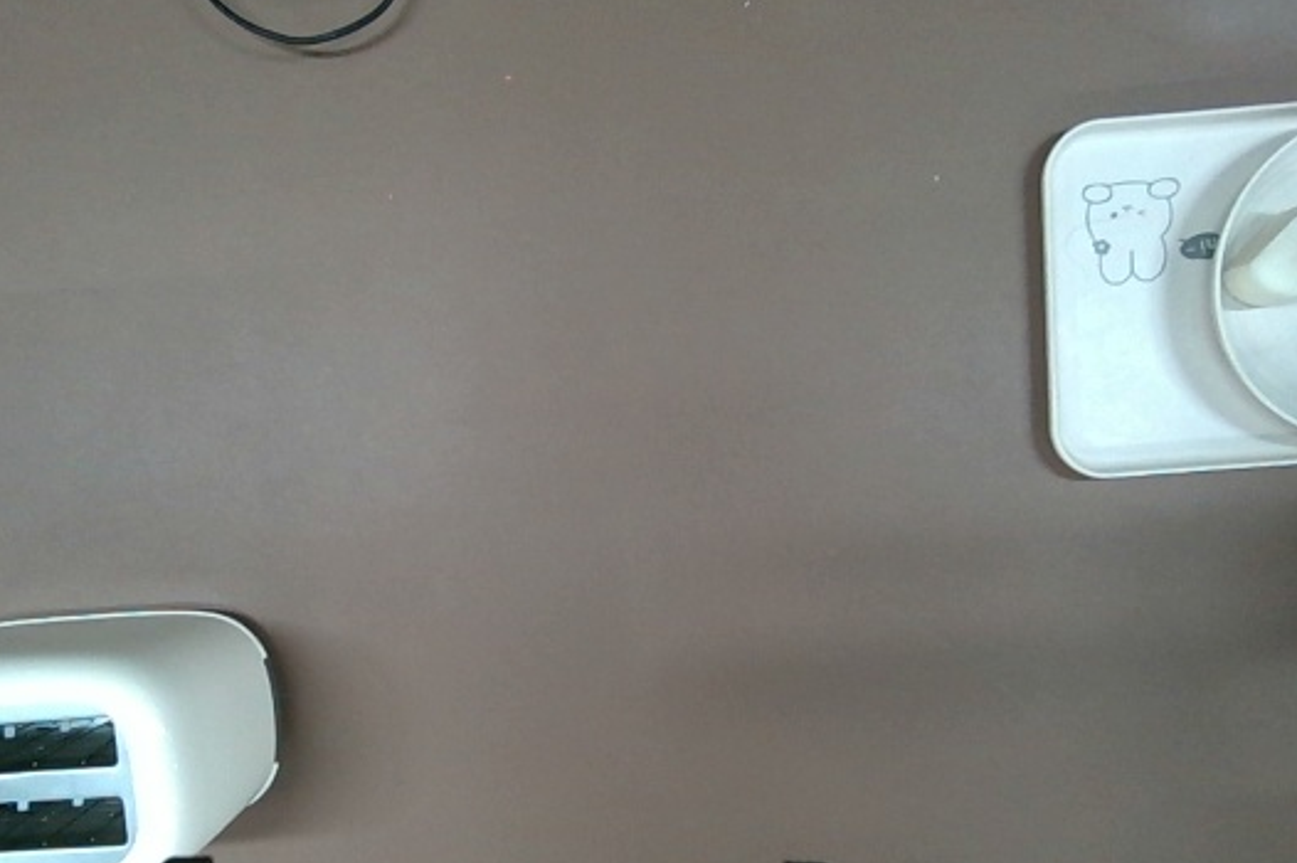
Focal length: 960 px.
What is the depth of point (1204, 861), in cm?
63.2
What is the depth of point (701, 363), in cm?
61.0
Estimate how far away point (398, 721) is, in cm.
63.4
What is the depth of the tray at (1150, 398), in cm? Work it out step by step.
Real span ~ 22.1 cm
Edges: (1189, 114), (1201, 469)
Apparent span = sqrt((1201 - 1189)**2 + (469 - 114)**2) = 355 px
Depth = focal length * real span / apparent span = 960 * 22.1 / 355 = 59.8 cm
